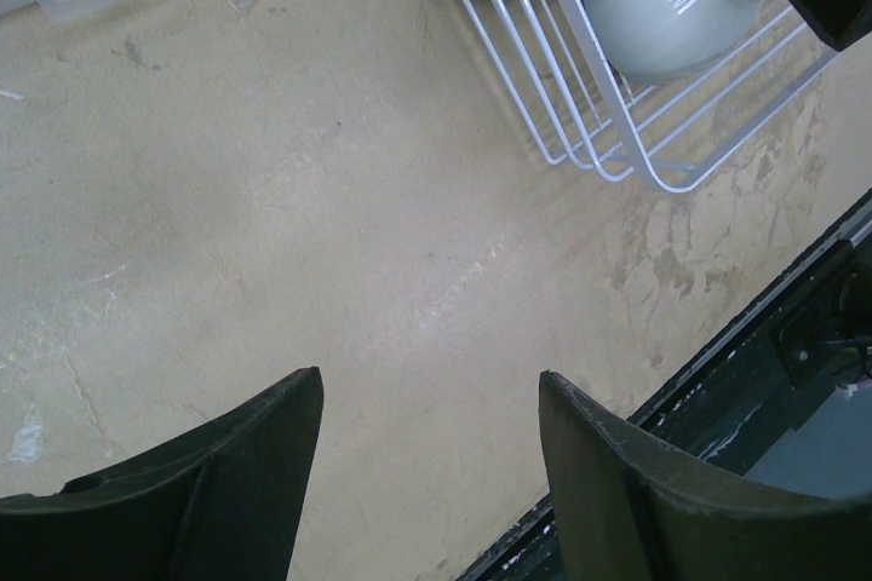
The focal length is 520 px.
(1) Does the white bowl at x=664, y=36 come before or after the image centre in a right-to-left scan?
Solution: before
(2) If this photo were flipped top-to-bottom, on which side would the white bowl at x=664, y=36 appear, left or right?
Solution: right
